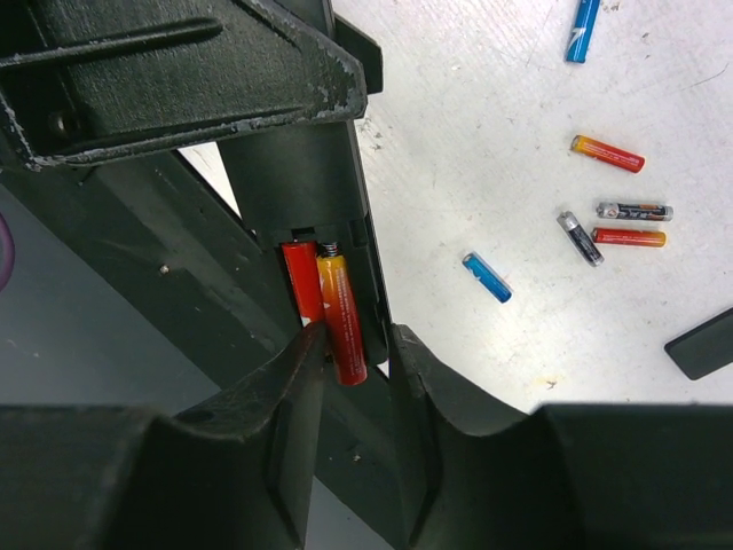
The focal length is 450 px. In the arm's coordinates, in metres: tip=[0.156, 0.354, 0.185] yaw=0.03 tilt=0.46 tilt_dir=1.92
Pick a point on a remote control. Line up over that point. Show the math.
Remote control: at (310, 185)
Where the gripper would land: (355, 330)
Gap right in the picture ≈ -0.010 m
Gap up in the picture ≈ 0.050 m
Picture right, in the arm's axes = (cos(yaw), sin(yaw)) = (cos(0.03), sin(0.03)) = (1.000, 0.030)
Picture up, in the arm's axes = (-sin(yaw), cos(yaw)) = (-0.030, 1.000)
Move = gap right × picture right + gap up × picture up = -0.010 × (1.000, 0.030) + 0.050 × (-0.030, 1.000) = (-0.011, 0.050) m
New position = tip + move = (0.156, 0.354) + (-0.011, 0.050) = (0.145, 0.404) m
Length of the move = √((-0.011)² + 0.050²) = 0.051 m
Lined up already (within 0.02 m)? 0.051 ≥ 0.02, so no
